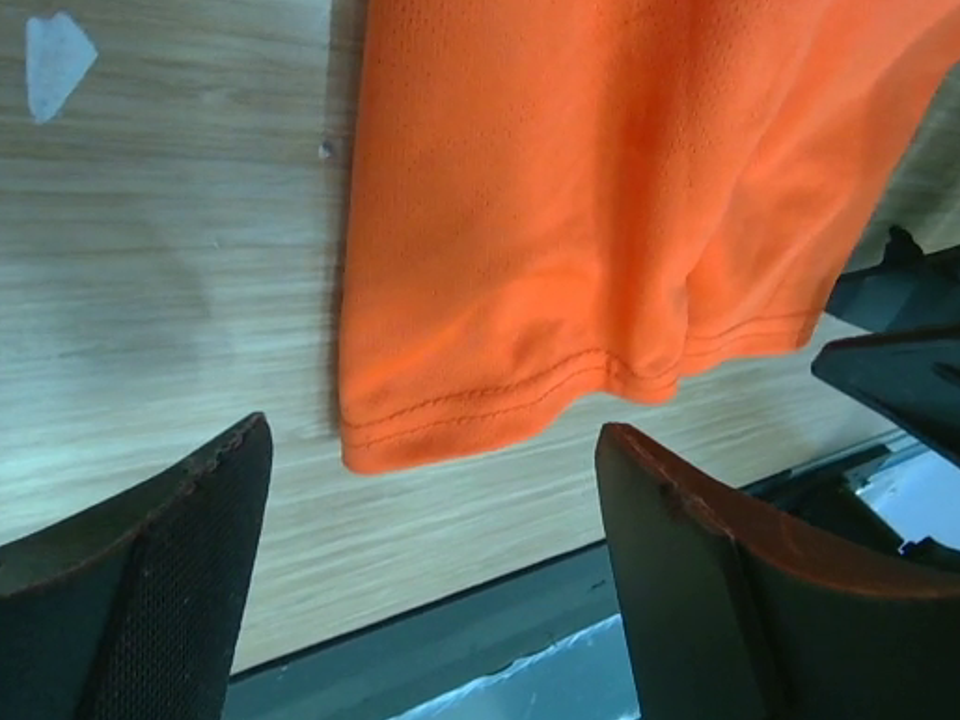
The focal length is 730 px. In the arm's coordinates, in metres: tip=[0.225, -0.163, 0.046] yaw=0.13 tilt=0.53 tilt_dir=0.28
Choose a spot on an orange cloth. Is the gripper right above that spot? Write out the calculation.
Orange cloth: at (645, 97)
Spot straight below the gripper: (377, 340)
Error right in the picture ≈ 0.064 m
Error up in the picture ≈ 0.044 m
Picture right, in the arm's axes = (cos(yaw), sin(yaw)) = (cos(0.13), sin(0.13)) = (0.992, 0.130)
Picture up, in the arm's axes = (-sin(yaw), cos(yaw)) = (-0.130, 0.992)
Move = error right × picture right + error up × picture up = 0.064 × (0.992, 0.130) + 0.044 × (-0.130, 0.992) = (0.058, 0.052) m
New position = tip + move = (0.225, -0.163) + (0.058, 0.052) = (0.283, -0.111) m
Distance to move = √(0.058² + 0.052²) = 0.078 m
Lined up (within 0.02 m)? 0.078 ≥ 0.02, so no
